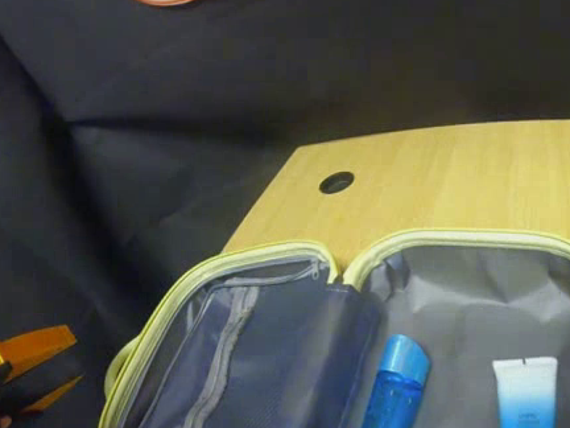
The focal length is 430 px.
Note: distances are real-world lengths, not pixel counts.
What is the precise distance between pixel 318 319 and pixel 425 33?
1.375ft

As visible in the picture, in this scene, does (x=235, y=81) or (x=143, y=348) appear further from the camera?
(x=235, y=81)

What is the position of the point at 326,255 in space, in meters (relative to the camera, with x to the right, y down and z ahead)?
(0.039, 0.044, 0.401)

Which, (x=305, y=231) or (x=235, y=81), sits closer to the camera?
(x=305, y=231)

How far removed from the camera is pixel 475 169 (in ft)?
1.718

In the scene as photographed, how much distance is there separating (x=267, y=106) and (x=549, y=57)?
424mm

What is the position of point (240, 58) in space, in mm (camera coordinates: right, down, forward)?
(-73, -270, 605)

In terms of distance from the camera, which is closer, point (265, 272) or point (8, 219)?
point (265, 272)

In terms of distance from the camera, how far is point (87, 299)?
0.812 m

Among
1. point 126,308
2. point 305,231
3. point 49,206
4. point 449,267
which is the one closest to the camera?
point 449,267

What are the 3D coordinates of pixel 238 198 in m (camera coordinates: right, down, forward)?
(-0.092, -0.036, 0.835)

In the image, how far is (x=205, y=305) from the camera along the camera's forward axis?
1.568 feet

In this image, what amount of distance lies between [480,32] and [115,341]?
2.981 ft

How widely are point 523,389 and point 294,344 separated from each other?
0.210 m

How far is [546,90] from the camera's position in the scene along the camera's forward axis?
473 millimetres

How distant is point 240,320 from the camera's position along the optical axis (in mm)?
437

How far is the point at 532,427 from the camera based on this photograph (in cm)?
21.4

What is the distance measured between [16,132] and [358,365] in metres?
0.753

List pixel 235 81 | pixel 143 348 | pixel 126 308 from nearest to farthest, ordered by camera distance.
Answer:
pixel 143 348
pixel 235 81
pixel 126 308

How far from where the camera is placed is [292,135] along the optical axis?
71.8 centimetres

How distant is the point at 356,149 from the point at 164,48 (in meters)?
0.374

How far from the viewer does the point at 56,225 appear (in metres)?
0.756

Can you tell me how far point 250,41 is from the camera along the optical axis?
22.62 inches
